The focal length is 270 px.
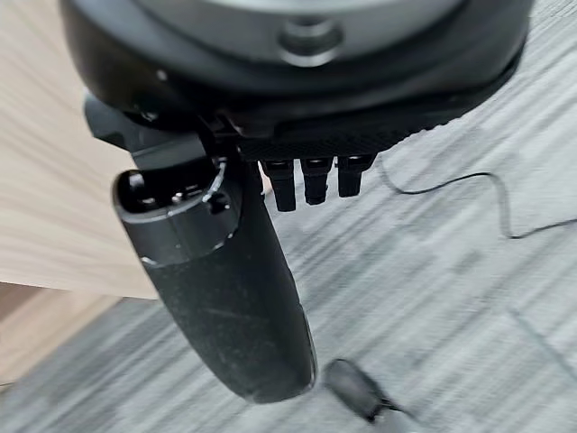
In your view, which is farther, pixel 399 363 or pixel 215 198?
pixel 399 363

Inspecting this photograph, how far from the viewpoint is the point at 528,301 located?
56.6 cm

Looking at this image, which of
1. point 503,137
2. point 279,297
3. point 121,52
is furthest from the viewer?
point 503,137

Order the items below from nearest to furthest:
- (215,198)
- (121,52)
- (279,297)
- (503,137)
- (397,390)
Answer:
(121,52)
(215,198)
(279,297)
(397,390)
(503,137)

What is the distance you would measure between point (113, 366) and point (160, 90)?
32.14 inches

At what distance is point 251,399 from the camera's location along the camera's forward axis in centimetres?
11.5

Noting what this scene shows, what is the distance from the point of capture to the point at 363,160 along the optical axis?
103 mm

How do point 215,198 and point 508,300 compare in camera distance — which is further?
point 508,300

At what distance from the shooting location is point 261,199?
0.10 metres

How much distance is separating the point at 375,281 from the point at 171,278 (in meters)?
0.60

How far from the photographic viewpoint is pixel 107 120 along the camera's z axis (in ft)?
0.22

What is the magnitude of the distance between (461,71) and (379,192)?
67.1cm

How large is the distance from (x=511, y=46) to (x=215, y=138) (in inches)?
2.99

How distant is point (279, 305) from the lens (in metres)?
0.10

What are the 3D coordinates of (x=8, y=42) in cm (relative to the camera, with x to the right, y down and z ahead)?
(-18.2, -11.9, 17.2)

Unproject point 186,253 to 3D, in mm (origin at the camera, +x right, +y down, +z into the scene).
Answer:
(-30, 8, 81)

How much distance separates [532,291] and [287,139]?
28.74 inches

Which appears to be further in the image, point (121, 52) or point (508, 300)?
point (508, 300)

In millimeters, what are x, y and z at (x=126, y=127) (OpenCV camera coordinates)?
(-40, -24, 67)

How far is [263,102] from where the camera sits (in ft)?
0.23

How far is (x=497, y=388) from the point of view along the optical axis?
0.53 m

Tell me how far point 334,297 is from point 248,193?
57.5 centimetres

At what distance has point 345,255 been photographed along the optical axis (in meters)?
0.66
